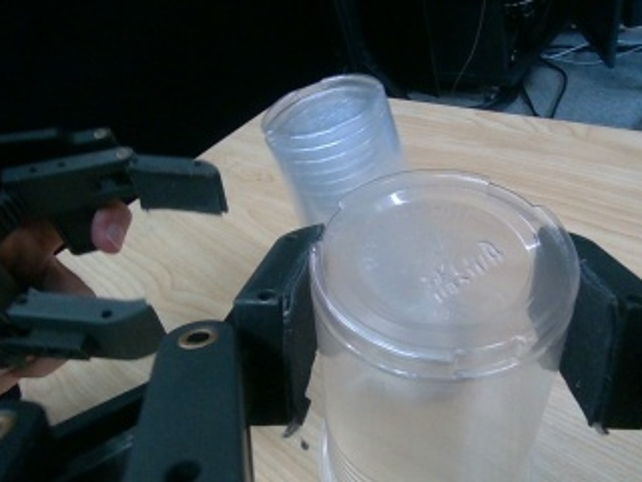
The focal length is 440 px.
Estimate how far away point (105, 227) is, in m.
0.20
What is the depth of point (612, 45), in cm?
144.7
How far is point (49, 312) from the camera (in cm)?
13.1
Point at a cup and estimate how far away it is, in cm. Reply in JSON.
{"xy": [330, 127], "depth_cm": 15.6}
